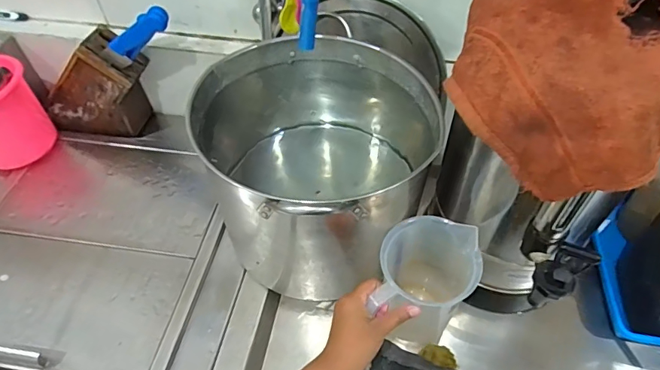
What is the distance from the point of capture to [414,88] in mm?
597

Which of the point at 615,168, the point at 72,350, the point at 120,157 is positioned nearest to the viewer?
the point at 615,168

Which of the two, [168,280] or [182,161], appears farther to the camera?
[182,161]

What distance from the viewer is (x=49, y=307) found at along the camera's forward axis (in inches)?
25.90

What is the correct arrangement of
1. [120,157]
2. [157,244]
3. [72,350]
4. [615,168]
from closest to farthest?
[615,168] → [72,350] → [157,244] → [120,157]

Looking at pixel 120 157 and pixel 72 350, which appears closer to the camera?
pixel 72 350

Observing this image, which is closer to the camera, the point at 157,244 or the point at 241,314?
the point at 241,314

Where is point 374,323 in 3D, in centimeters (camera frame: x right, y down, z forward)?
(5.0, 15.4, 49.4)

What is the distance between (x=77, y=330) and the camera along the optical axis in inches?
25.23

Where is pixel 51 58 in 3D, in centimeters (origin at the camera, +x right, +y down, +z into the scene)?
(-51.3, -23.5, 84.8)

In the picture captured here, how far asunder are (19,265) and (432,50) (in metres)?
0.722

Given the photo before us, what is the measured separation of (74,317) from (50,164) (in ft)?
1.081

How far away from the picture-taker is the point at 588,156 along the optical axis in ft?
1.228

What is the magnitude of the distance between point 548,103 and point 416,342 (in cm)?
39.4

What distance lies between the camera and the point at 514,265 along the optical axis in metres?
0.568

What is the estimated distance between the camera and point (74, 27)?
0.859 metres

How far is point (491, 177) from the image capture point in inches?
21.19

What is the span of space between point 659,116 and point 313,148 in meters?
0.464

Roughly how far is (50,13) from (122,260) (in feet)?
1.627

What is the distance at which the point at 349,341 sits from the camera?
1.589 ft

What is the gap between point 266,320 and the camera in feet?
2.116

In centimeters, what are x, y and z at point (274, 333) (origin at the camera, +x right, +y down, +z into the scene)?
(-7.9, 21.4, 64.6)

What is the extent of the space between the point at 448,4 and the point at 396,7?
78 millimetres
